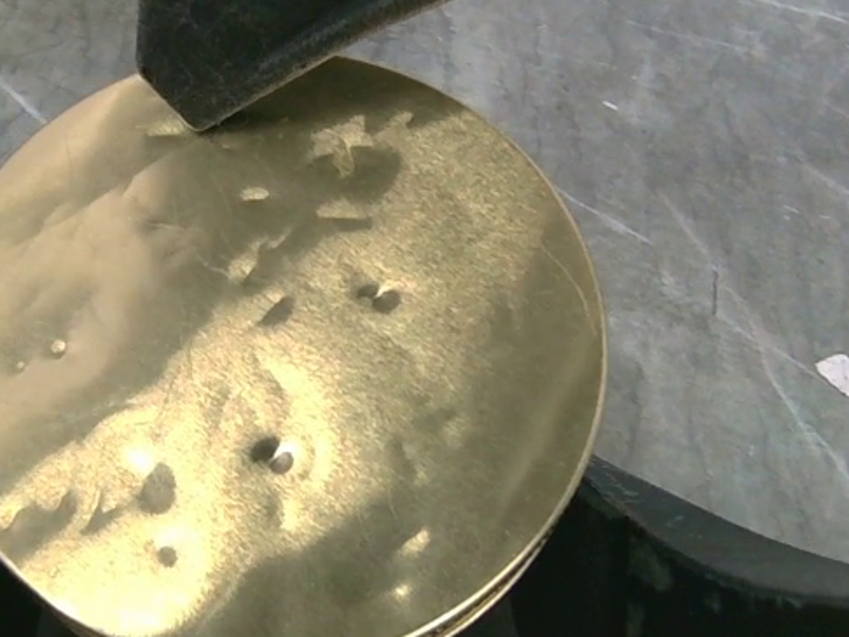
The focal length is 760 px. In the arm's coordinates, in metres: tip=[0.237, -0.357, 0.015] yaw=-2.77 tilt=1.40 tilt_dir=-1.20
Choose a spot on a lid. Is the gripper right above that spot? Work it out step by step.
Lid: at (266, 372)
Spot straight below the gripper: (283, 410)
Gap right in the image ≈ -0.001 m
Gap up in the image ≈ -0.021 m (measured parallel to the ground, though from here the point appears above the landing spot)
Image right, in the arm's axes = (cos(yaw), sin(yaw)) = (cos(-2.77), sin(-2.77)) = (-0.932, -0.363)
Image up, in the arm's axes = (-sin(yaw), cos(yaw)) = (0.363, -0.932)
Move = gap right × image right + gap up × image up = -0.001 × (-0.932, -0.363) + (-0.021) × (0.363, -0.932) = (-0.007, 0.020) m
New position = tip + move = (0.237, -0.357) + (-0.007, 0.020) = (0.230, -0.337) m
Length of the move = √((-0.007)² + 0.020²) = 0.021 m
Lined up (within 0.02 m)? 0.021 ≥ 0.02, so no
